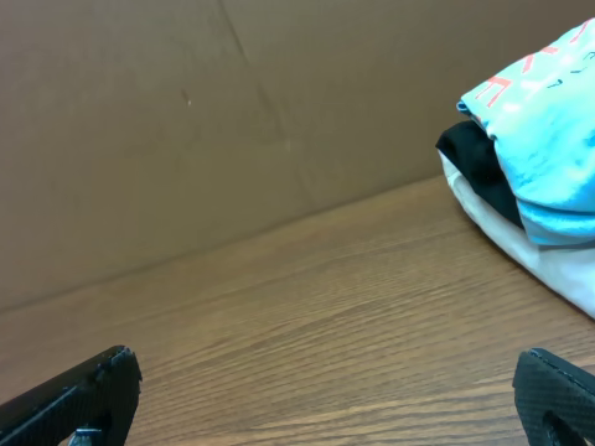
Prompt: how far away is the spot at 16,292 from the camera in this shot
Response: 80.3 cm

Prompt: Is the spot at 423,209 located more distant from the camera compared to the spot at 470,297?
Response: yes

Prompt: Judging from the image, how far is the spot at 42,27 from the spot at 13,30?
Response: 4.0 cm

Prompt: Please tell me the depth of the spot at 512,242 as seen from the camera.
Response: 34.7 cm

